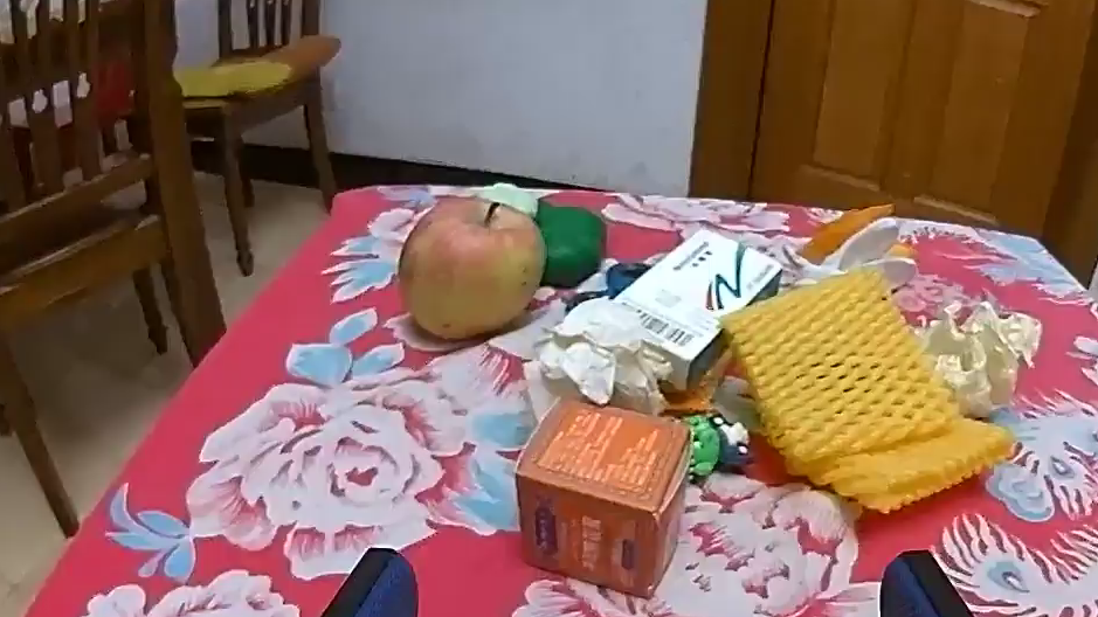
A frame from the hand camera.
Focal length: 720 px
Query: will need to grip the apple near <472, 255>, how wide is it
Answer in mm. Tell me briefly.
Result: The apple near <472, 255> measures 69 mm across.
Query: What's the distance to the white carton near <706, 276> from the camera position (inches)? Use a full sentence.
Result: The white carton near <706, 276> lies at roughly 13.5 in from the camera.
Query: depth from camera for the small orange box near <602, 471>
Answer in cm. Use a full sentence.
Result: From where the picture was taken, the small orange box near <602, 471> is about 22.7 cm away.
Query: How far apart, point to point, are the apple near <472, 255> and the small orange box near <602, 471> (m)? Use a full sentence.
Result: A string stretched from the apple near <472, 255> to the small orange box near <602, 471> would measure 0.150 m.
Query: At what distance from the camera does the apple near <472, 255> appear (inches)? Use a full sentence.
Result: Measured from the camera, the apple near <472, 255> is 13.0 in away.
